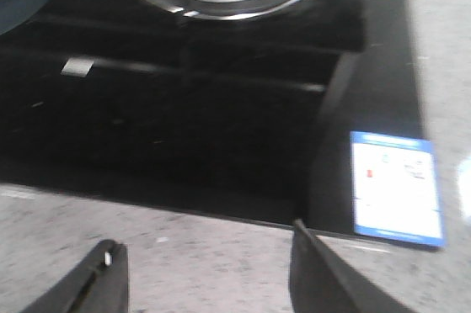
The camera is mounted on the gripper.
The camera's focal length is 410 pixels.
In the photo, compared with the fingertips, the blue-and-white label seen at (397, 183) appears higher.
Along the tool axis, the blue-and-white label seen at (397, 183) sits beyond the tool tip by 12.5 centimeters.
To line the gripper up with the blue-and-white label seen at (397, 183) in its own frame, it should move 11.2 centimeters to the right and 3.1 centimeters down.
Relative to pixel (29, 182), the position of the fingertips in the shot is lower.
